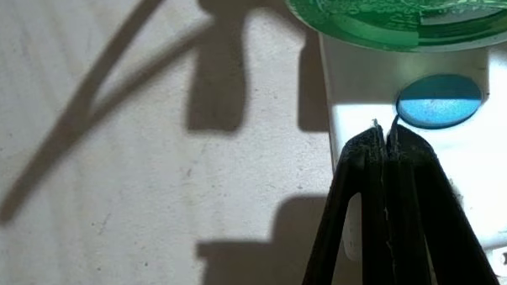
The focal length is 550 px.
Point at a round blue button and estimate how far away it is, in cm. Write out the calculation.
Position in the image: (439, 99)
Edges: (397, 109), (481, 93)
Size in the image = √((481 − 397)² + (109 − 93)²) = 86 px
Real size ≈ 2.1 cm
Depth = focal length × real size / size in the image = 550 × 2.1 / 86 = 13.4 cm
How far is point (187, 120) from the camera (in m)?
0.174
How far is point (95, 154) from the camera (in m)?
0.172
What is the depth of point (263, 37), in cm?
17.7
